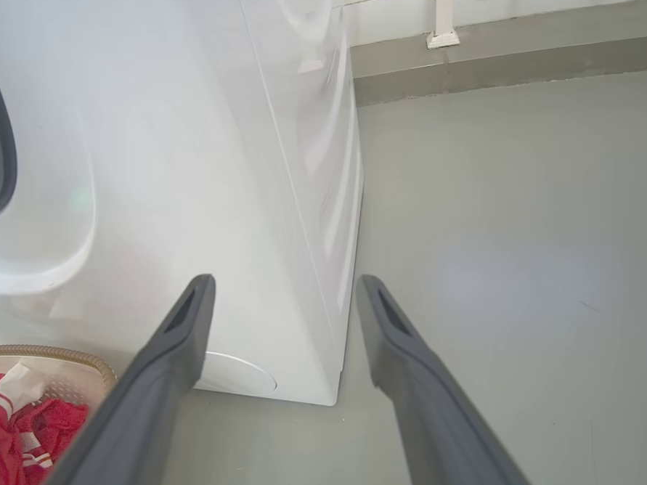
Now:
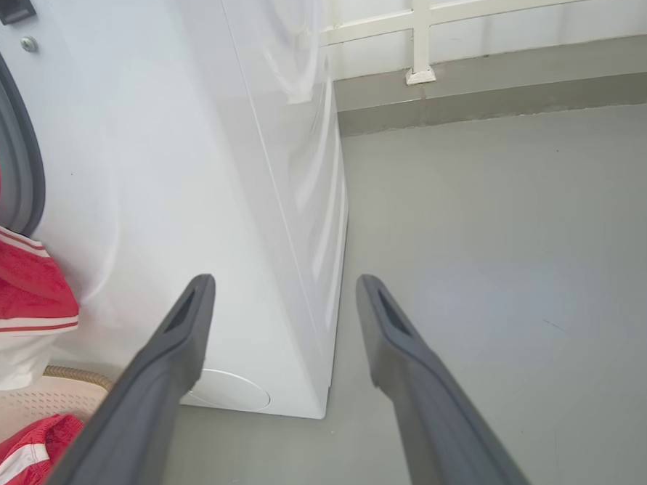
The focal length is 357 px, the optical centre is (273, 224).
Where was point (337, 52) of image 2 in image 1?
[353, 15]
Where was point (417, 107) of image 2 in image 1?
[438, 73]
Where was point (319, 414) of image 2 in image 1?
[330, 400]
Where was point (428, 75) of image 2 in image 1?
[451, 38]
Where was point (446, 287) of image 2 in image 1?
[469, 266]
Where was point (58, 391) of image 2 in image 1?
[51, 373]
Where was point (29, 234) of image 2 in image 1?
[2, 204]
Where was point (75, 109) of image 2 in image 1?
[32, 44]
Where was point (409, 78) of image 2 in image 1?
[431, 42]
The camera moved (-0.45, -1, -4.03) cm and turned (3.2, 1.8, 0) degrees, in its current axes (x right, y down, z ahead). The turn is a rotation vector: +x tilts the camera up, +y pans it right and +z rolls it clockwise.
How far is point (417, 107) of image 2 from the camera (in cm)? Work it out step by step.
In image 1: (438, 73)
Lens distortion: small
With the camera's turn undone = (438, 73) rotated by (-3.2, -1.8, 0) degrees = (421, 98)
Shift in y = 98 − 107 = -9 px, too small to triangulate
Depth ≈ 84.6 cm
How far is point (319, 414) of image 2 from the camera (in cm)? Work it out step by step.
In image 1: (330, 400)
Lens distortion: small
With the camera's turn undone = (330, 400) rotated by (-3.2, -1.8, 0) degrees = (320, 425)
Shift in y = 425 − 414 = 11 px
Pixels from centre = 425 − 224 = 201 px
Depth = (focal length × move down − pixels from centre × move ahead) ÷ shift = (357 × (-1) − 201 × (-4.03)) ÷ 11 = (-357 − (-810.03)) ÷ 11 = 453.03 ÷ 11 = 41.2 cm
